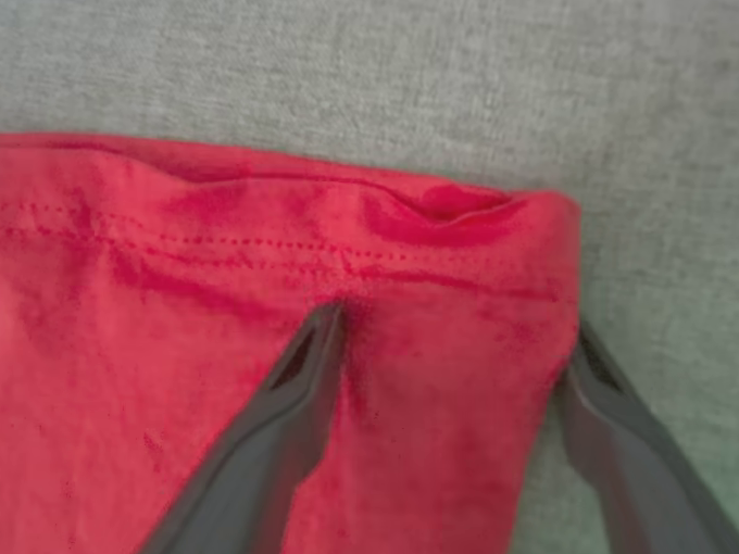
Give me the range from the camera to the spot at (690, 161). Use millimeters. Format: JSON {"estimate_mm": 88}
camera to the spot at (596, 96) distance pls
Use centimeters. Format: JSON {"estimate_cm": 9.4}
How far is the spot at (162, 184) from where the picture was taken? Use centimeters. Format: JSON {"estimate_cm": 12.5}
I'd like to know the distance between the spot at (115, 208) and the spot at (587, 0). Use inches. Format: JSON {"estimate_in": 4.4}
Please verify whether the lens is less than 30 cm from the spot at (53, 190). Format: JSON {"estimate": true}
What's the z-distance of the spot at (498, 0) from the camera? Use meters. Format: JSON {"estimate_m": 0.101}
